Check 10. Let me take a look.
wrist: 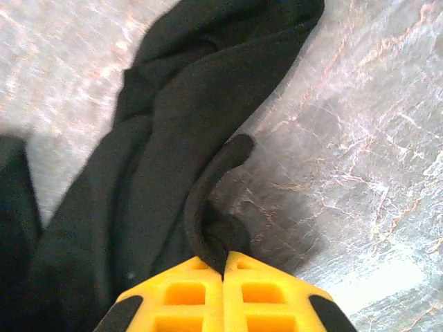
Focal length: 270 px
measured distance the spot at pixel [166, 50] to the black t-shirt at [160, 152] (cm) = 7.1
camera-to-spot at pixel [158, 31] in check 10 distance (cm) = 18.9
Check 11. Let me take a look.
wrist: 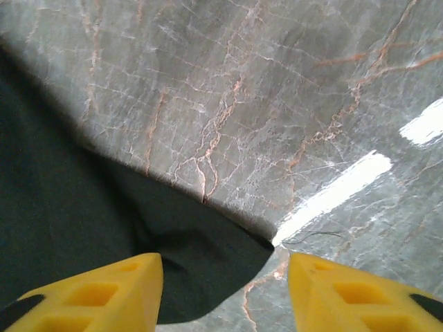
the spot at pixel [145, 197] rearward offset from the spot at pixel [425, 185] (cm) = 5.0
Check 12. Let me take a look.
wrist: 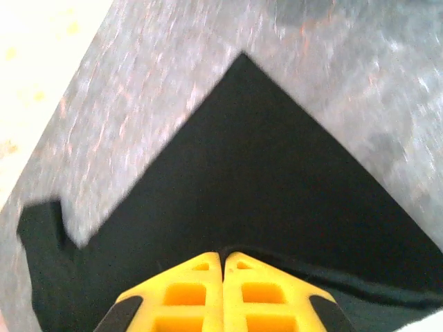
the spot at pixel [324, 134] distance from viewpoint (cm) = 25.8
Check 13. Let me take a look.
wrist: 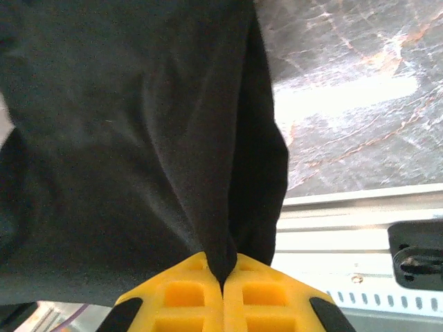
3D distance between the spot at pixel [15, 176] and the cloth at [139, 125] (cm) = 12.0
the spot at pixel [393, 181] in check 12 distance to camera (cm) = 23.4
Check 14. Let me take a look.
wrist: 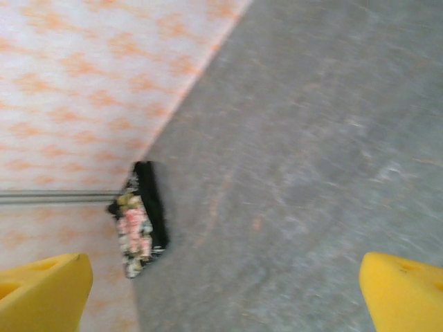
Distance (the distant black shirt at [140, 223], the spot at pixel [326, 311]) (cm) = 49.7
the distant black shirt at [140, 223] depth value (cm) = 69.2
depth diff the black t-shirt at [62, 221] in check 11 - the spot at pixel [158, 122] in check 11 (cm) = 3.8
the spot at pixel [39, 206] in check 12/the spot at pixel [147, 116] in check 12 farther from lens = spot at pixel [39, 206] in check 12
